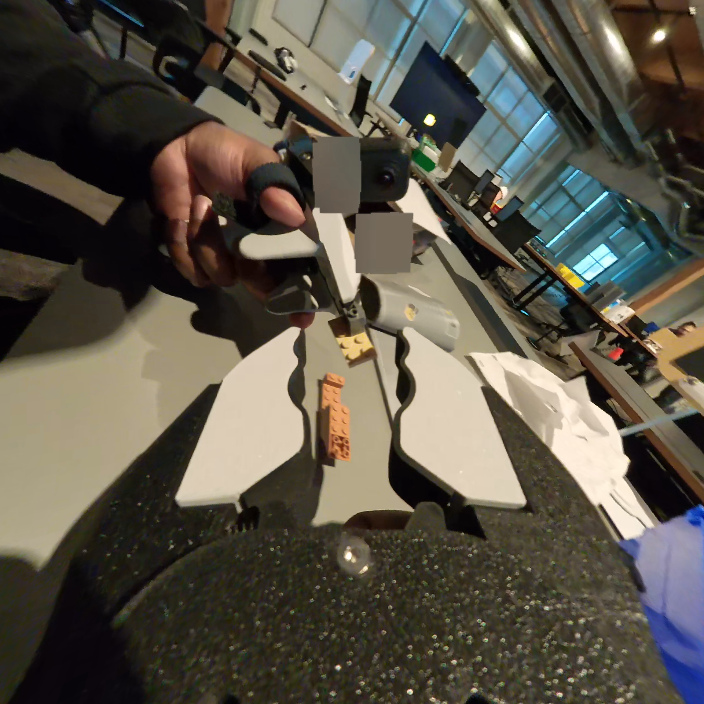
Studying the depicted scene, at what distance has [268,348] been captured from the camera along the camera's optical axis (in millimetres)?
109

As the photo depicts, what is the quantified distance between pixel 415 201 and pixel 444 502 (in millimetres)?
544

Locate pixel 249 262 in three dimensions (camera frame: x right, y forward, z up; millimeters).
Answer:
(-68, 197, 60)

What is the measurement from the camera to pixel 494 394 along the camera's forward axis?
0.297 ft

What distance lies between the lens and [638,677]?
1.62 inches

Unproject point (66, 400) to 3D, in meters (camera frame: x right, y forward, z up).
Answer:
(-0.140, 0.145, -0.024)

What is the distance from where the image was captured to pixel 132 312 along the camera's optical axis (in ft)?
0.636

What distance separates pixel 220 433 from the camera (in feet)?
0.246

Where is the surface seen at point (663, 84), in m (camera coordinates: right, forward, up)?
(4.312, 4.084, 3.703)

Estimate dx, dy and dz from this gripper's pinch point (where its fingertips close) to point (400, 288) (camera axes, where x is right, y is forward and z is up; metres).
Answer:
(0.062, 0.231, 0.071)

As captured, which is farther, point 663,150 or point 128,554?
point 663,150

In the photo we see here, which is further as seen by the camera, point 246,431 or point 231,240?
point 231,240

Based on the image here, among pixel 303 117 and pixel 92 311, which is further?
pixel 303 117

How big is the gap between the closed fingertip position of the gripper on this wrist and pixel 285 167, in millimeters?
111

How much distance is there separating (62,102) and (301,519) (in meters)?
0.280

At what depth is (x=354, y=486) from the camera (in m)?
0.203

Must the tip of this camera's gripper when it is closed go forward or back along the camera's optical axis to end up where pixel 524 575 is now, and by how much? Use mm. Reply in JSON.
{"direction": "back", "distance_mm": 96}

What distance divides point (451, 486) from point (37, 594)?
15.1 centimetres

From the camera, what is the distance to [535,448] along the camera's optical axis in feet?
0.242

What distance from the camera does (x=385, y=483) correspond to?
0.218 metres

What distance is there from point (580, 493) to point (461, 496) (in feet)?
0.086

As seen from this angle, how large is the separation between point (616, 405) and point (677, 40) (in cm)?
476.8

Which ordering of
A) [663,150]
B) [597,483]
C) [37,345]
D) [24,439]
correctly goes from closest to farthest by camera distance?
[24,439]
[37,345]
[597,483]
[663,150]

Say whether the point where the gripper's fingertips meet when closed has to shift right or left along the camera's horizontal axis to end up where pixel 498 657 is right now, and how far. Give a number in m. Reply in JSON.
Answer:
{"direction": "right", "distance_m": 0.020}

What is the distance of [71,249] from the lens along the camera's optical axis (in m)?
0.248

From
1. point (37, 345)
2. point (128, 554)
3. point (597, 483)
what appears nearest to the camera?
point (128, 554)

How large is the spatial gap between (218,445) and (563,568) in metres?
0.074
